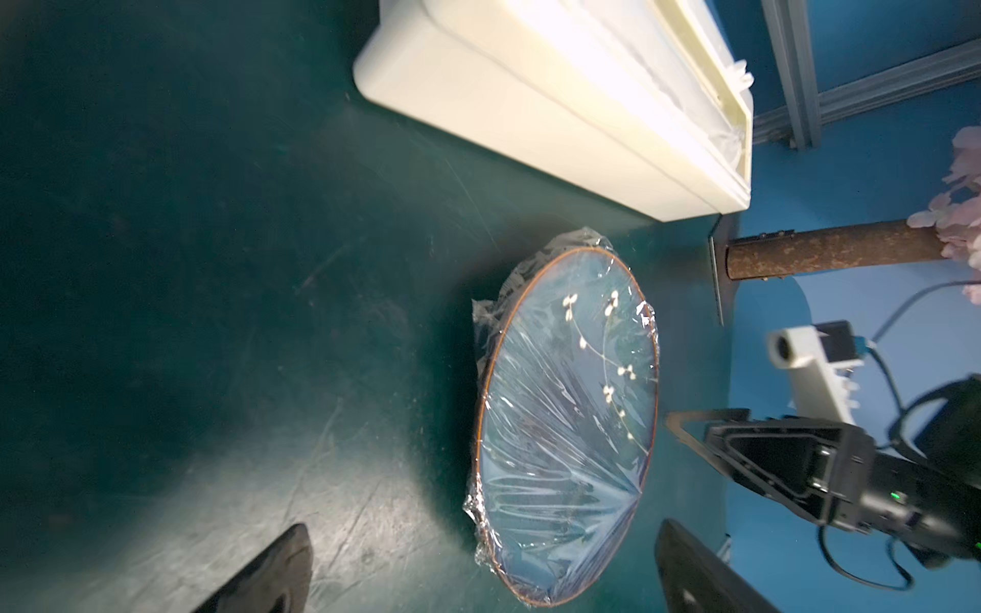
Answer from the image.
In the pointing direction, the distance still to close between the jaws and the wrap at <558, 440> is ten centimetres.
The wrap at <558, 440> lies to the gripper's right.
